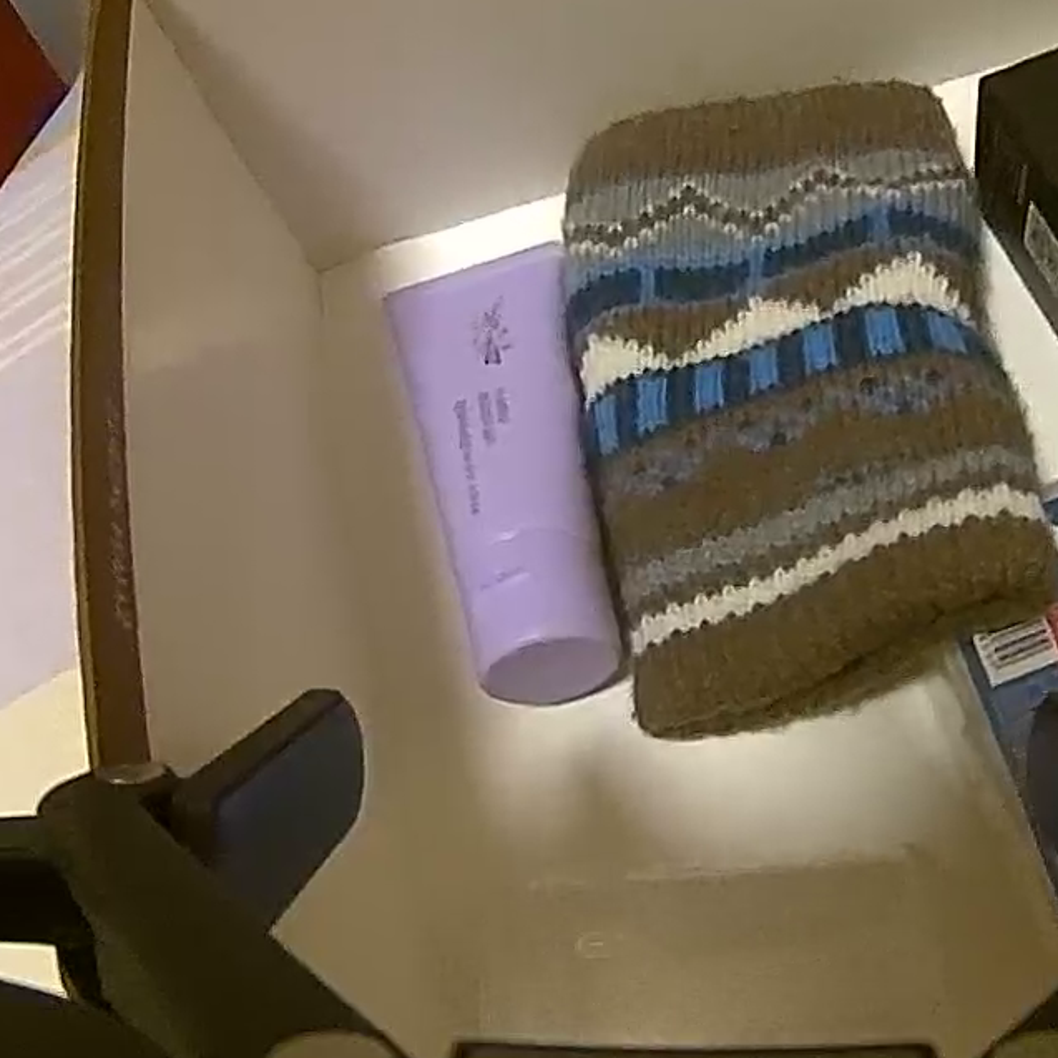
In terms of the image's left and right, which way does the purple tube go to reach the knitted pouch?
A) right
B) left
Answer: A)
Does the purple tube come in narrower than 2 inches?
A) No
B) Yes
Answer: B)
